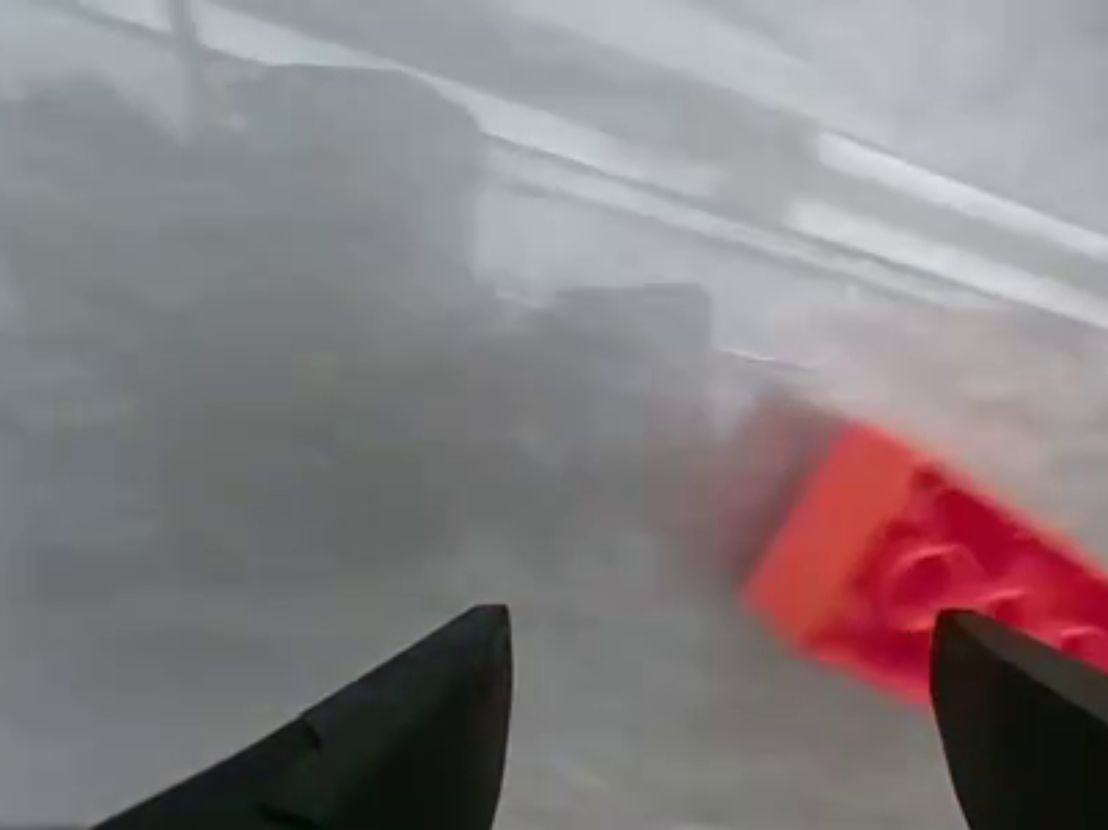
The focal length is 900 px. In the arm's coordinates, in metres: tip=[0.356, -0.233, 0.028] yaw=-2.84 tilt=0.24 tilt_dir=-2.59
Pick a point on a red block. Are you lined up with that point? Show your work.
Red block: at (958, 562)
Where the gripper would land: (665, 555)
Error right in the picture ≈ 0.039 m
Error up in the picture ≈ 0.003 m
Picture right, in the arm's axes = (cos(yaw), sin(yaw)) = (cos(-2.84), sin(-2.84)) = (-0.955, -0.297)
Picture up, in the arm's axes = (-sin(yaw), cos(yaw)) = (0.297, -0.955)
Move = error right × picture right + error up × picture up = 0.039 × (-0.955, -0.297) + 0.003 × (0.297, -0.955) = (-0.036, -0.014) m
Target = tip + move = (0.356, -0.233) + (-0.036, -0.014) = (0.320, -0.247) m
Distance to move = √((-0.036)² + (-0.014)²) = 0.039 m
Lined up (within 0.02 m)? 0.039 ≥ 0.02, so no
